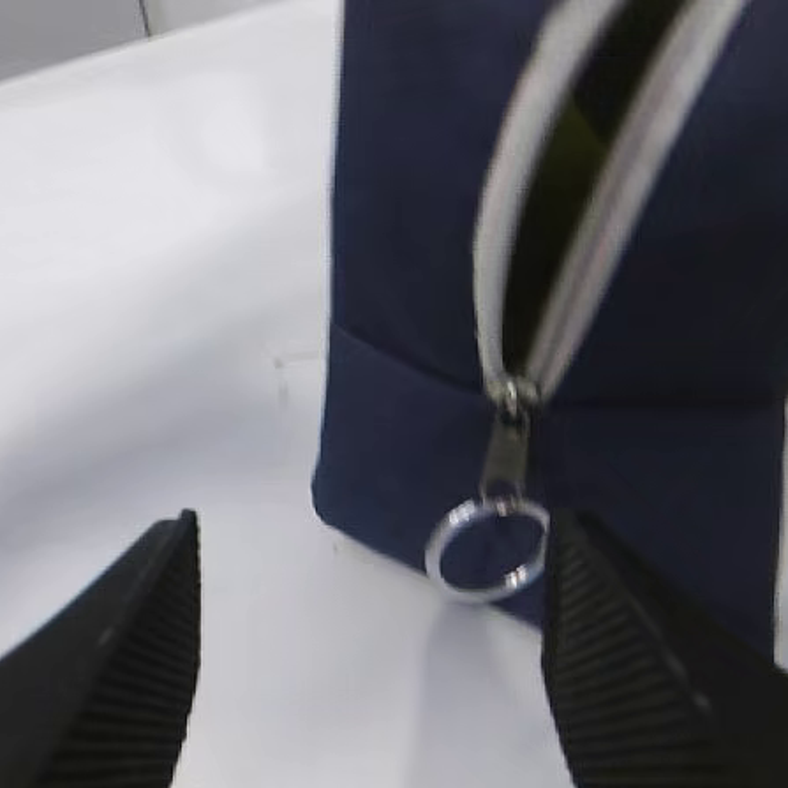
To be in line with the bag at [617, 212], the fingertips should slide 4.2 cm right.
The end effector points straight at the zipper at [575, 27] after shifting 3.0 cm right and 6.9 cm up.
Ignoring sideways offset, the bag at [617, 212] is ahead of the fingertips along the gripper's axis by 4.2 cm.
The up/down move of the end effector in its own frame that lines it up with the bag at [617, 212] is 4.1 cm up.
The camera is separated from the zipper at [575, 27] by 12.5 cm.
